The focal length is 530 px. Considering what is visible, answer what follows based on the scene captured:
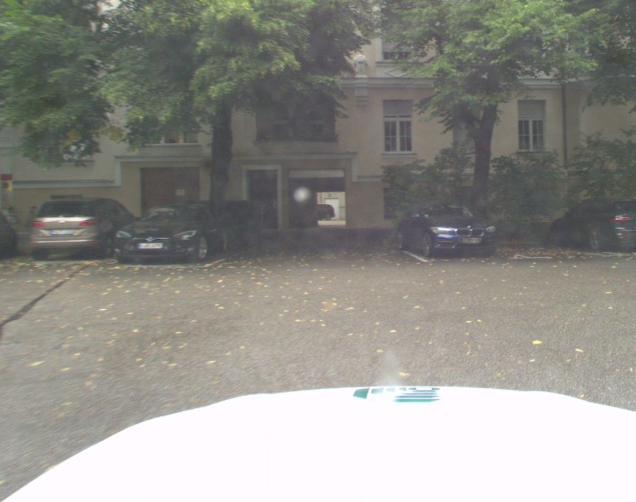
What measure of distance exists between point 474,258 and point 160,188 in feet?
51.3

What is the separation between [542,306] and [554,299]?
0.50 m

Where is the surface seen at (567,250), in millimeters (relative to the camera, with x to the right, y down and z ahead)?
(6605, 5, 13307)

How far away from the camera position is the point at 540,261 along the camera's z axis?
10.9 m

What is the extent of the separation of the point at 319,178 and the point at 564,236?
1266 cm

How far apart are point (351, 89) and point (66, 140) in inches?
499

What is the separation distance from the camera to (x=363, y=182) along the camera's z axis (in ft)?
75.5

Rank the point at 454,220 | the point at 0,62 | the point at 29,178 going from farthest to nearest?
the point at 29,178
the point at 0,62
the point at 454,220

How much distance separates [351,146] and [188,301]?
53.3ft

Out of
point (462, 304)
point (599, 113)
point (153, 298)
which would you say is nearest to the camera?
point (462, 304)

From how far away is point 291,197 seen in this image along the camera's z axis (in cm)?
2505

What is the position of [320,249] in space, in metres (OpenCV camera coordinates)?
(0.18, -0.07, 16.65)

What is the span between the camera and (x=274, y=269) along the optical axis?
36.2 ft

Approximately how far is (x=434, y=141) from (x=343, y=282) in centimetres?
1544

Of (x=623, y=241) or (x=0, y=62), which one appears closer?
(x=623, y=241)

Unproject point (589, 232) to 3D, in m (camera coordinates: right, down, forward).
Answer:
(7.39, -0.47, 13.58)

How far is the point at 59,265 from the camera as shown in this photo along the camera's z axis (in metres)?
12.8

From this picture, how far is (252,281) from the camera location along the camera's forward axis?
32.0 feet

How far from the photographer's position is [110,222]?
1470 centimetres

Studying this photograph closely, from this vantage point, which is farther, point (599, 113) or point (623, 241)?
point (599, 113)

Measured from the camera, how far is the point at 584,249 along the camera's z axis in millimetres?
13367

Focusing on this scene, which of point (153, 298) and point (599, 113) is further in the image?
point (599, 113)

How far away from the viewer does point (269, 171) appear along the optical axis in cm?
2361
